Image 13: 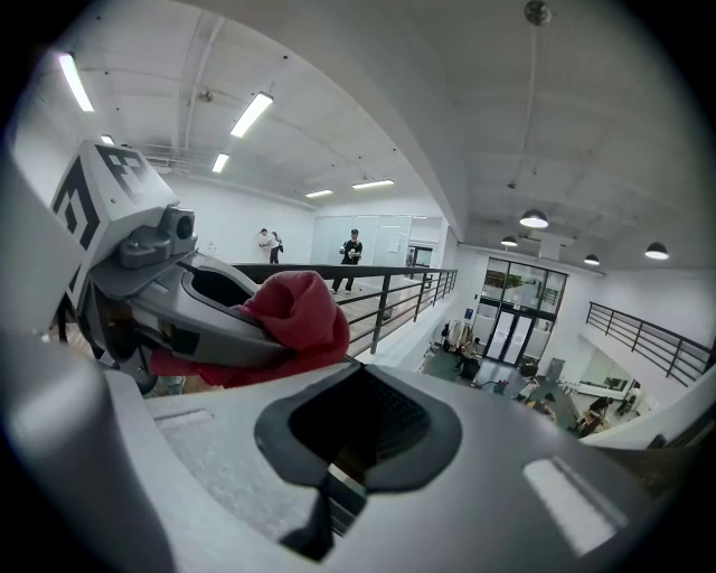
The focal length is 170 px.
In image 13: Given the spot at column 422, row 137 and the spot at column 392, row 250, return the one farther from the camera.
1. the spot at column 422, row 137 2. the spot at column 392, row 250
2. the spot at column 392, row 250
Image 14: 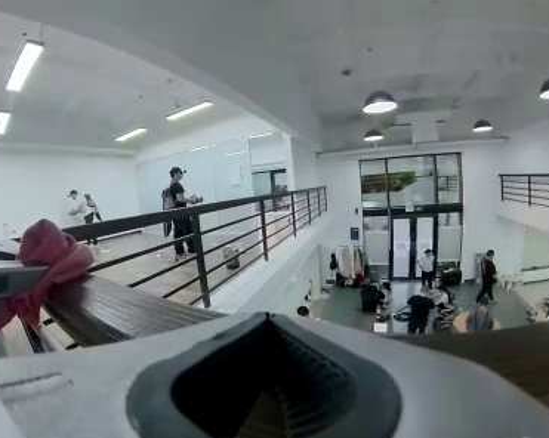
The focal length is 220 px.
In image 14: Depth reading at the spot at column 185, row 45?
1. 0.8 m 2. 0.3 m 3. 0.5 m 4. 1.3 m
4. 1.3 m
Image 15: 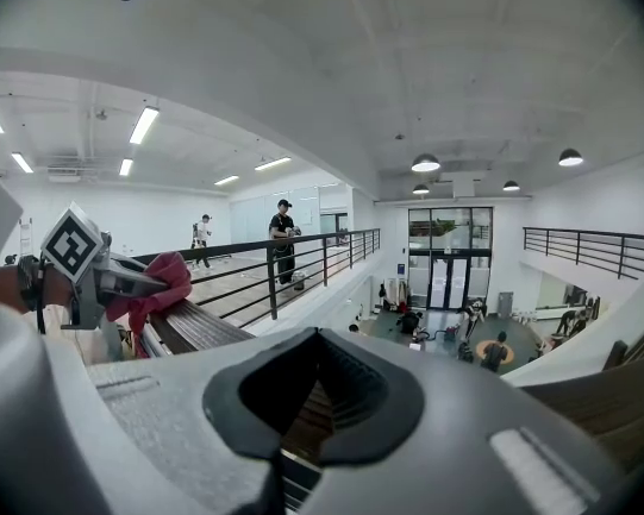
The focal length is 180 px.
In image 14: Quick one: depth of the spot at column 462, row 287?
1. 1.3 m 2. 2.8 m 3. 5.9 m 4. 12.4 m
3. 5.9 m
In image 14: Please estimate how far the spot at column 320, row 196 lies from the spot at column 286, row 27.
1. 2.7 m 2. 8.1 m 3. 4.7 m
3. 4.7 m
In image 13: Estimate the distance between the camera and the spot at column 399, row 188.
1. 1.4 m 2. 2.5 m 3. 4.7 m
3. 4.7 m
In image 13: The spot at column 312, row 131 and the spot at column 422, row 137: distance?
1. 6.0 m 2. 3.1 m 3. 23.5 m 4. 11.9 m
2. 3.1 m
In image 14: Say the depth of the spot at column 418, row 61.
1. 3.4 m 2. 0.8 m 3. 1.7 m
1. 3.4 m
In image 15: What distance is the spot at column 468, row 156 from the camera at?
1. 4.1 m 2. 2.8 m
1. 4.1 m
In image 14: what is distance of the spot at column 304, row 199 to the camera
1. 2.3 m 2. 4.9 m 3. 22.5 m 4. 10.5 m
2. 4.9 m
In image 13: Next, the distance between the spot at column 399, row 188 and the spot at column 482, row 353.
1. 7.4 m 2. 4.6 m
1. 7.4 m
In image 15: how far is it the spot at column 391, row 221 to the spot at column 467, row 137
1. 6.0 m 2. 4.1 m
2. 4.1 m
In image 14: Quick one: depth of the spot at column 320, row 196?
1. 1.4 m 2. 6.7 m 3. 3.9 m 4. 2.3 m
2. 6.7 m
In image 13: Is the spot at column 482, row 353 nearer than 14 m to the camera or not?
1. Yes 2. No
1. Yes
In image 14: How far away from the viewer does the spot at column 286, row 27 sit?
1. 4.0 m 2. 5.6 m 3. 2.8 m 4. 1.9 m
3. 2.8 m
